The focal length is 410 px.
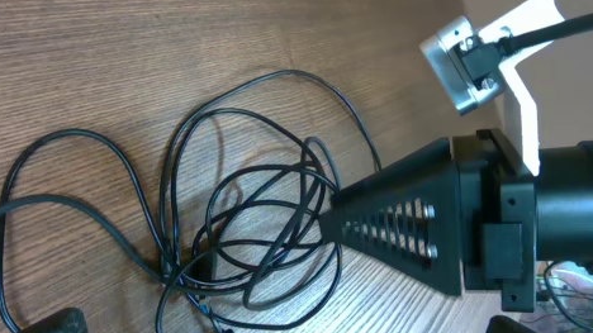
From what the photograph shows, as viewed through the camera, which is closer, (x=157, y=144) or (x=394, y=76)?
(x=157, y=144)

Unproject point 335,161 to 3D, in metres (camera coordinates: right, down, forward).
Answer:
(0.036, -0.004, 0.382)

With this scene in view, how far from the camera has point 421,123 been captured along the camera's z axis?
0.51 meters

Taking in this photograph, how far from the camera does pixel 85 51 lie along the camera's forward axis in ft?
0.79

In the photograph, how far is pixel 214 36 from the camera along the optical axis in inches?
12.25

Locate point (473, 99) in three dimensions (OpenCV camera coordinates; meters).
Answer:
(0.080, -0.030, 0.188)

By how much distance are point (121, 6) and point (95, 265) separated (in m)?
0.16

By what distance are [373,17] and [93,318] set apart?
1.373ft

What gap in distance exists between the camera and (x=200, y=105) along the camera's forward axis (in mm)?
290

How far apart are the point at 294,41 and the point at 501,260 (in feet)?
0.88

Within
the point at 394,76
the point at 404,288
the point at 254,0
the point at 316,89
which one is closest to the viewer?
the point at 254,0

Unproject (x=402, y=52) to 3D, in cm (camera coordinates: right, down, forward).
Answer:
(13.0, -14.0, 51.6)

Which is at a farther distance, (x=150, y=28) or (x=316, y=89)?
(x=316, y=89)

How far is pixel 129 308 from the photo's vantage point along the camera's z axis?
0.747 feet

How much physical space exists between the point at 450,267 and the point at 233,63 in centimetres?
21.7

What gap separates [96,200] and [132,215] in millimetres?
22

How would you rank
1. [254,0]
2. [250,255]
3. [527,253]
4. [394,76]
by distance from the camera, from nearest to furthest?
[527,253] → [250,255] → [254,0] → [394,76]

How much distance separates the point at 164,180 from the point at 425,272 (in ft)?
0.54

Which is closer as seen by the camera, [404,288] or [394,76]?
[404,288]

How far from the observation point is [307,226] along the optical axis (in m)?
0.33

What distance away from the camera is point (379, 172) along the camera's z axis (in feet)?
0.80

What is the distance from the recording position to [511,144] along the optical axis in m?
0.19

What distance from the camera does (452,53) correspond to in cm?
18.6
